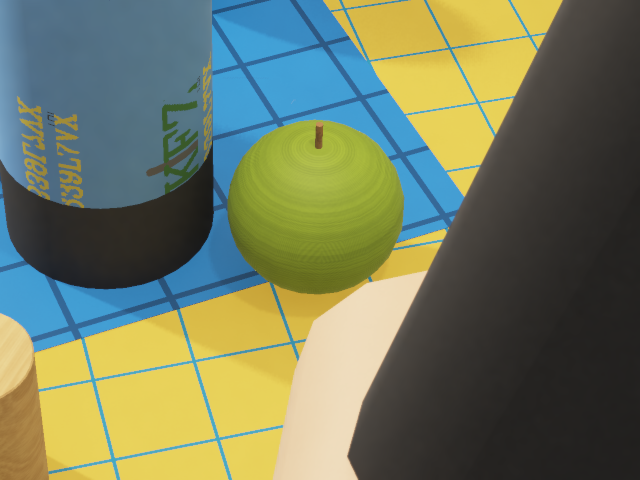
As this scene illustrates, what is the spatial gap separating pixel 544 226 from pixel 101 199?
0.368 metres

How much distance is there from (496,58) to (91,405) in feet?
0.784

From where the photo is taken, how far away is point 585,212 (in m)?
0.253

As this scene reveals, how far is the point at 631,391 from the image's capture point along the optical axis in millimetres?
268

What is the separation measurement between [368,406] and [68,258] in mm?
328

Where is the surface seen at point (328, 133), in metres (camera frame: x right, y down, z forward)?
(0.003, -0.036, 0.622)

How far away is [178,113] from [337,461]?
0.290 m

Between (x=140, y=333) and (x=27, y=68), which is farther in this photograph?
(x=140, y=333)

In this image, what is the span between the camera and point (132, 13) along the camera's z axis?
22.06 inches

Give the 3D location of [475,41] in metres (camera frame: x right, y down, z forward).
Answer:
(0.064, -0.082, 0.750)

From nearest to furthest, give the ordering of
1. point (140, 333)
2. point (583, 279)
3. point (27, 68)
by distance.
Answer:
point (583, 279) → point (27, 68) → point (140, 333)

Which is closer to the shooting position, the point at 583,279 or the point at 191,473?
the point at 583,279

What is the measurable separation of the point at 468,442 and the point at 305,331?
0.345m

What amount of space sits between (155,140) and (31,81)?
0.046 metres

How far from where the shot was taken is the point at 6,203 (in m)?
0.646

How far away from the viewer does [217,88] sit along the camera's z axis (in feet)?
2.371

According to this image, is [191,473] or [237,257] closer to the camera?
[191,473]

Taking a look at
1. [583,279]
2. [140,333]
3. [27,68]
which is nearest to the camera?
[583,279]

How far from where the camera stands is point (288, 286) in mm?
626

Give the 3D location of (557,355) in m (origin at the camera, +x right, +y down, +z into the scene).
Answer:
(0.035, 0.017, 0.269)

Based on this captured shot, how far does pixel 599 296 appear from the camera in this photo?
259 mm

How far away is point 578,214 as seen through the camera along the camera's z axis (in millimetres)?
255

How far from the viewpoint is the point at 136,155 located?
60.2 centimetres
